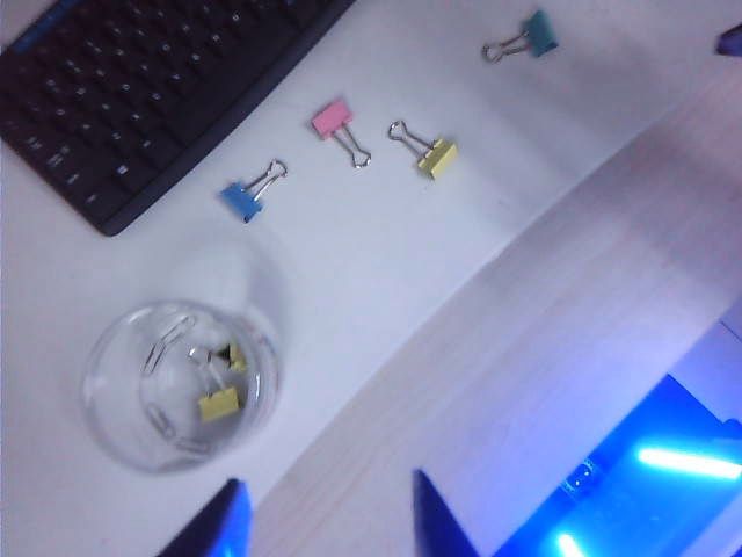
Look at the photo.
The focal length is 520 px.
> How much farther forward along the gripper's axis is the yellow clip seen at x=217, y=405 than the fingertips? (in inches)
7.8 inches
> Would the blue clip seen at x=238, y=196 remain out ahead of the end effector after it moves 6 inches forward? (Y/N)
Y
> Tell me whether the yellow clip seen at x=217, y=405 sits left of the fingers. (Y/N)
Y
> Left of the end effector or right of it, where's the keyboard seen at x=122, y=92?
Left
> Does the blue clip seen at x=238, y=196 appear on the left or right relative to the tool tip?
Left
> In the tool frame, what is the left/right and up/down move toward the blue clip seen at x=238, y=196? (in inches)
Left 3.7 inches and down 1.9 inches
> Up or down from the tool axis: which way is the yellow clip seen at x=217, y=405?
Down
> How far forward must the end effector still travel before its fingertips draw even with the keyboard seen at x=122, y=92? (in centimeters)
31.0 centimeters
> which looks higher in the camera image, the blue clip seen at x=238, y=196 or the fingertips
The blue clip seen at x=238, y=196
